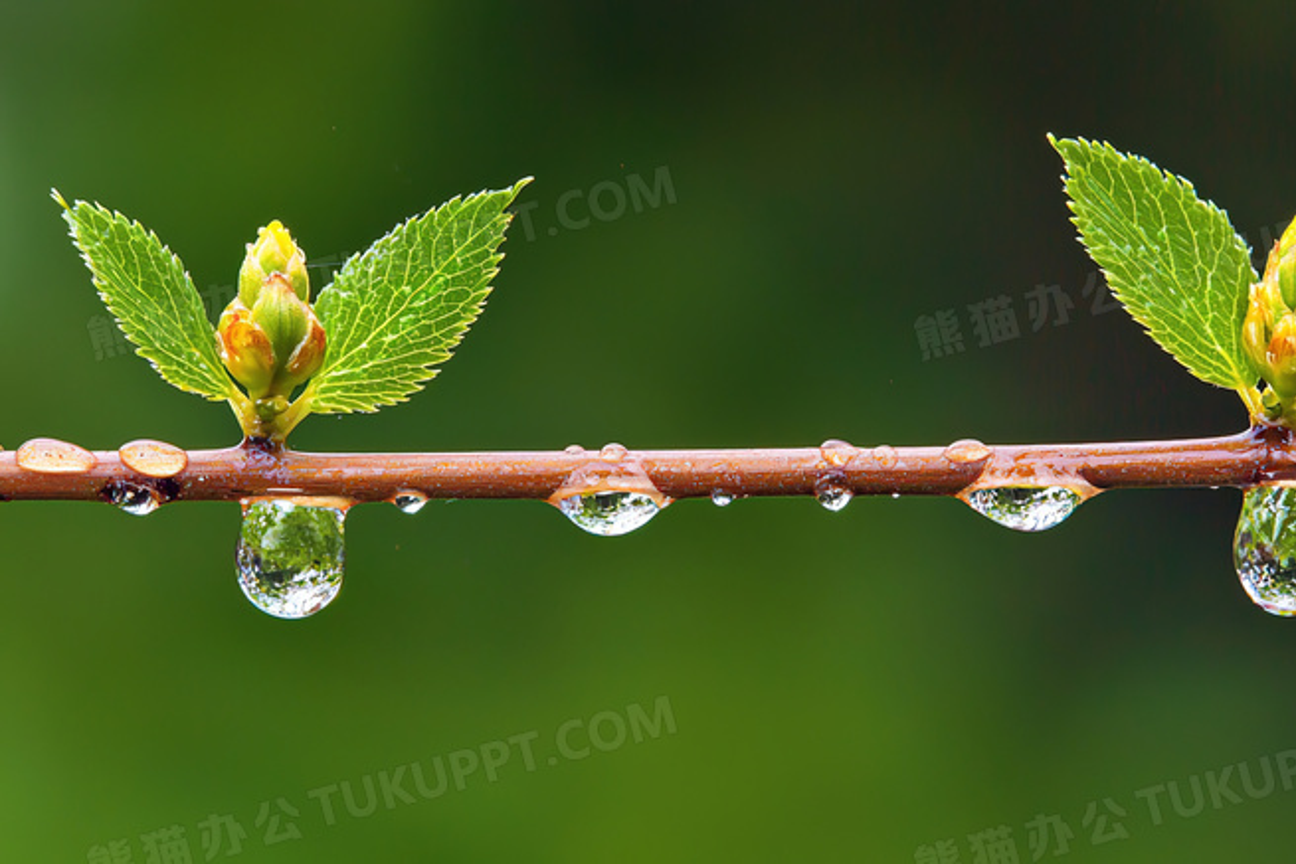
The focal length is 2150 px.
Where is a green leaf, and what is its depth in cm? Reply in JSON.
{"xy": [1164, 258], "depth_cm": 7.9}
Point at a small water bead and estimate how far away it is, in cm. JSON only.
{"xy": [1291, 546], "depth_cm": 8.0}
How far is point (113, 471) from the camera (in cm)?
7.5
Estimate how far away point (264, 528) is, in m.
0.078
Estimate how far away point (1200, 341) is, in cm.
8.0
